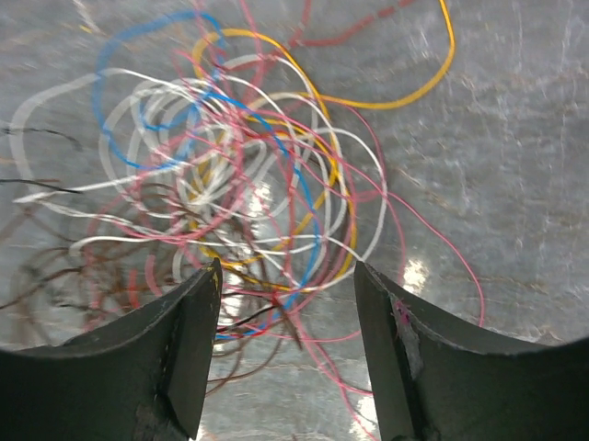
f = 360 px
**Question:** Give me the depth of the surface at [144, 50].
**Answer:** 26.0 cm

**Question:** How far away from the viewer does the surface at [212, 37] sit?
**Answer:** 24.9 cm

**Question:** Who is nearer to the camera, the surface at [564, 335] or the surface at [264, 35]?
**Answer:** the surface at [564, 335]

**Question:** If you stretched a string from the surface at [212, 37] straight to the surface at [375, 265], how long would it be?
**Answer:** 19.1 cm

